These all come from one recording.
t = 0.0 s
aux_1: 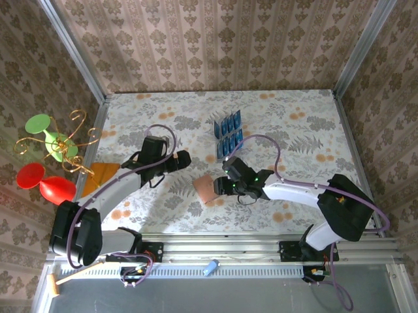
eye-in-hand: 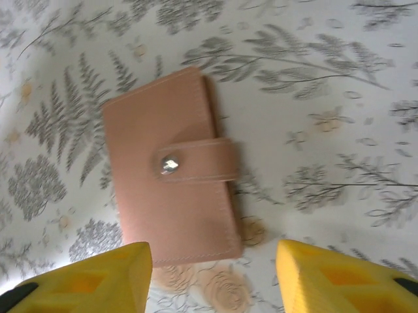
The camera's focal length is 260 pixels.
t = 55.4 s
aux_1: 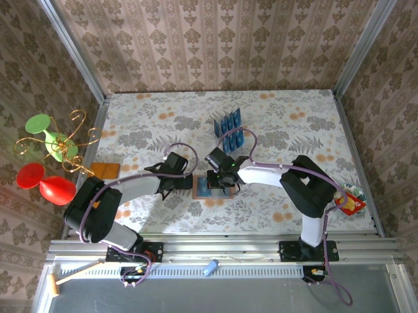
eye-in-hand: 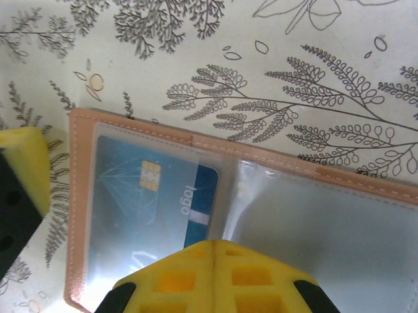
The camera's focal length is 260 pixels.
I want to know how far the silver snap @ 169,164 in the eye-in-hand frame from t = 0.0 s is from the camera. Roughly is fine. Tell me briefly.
Maybe 13 centimeters.
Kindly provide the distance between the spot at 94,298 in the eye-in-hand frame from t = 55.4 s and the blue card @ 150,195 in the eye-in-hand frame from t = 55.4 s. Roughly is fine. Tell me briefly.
Straight line: 7 centimeters.
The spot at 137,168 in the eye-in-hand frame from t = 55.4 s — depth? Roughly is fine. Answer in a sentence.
That's 11 centimeters.
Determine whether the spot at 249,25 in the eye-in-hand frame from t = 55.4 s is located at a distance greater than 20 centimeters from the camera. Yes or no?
No
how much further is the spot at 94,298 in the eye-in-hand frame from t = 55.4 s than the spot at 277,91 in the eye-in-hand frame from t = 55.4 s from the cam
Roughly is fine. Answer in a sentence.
The gap is 5 centimeters.
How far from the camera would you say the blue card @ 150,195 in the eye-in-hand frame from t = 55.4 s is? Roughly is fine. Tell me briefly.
11 centimeters or so.
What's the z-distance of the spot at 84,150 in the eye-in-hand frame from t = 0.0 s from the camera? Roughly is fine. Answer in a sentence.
It's 19 centimeters away.
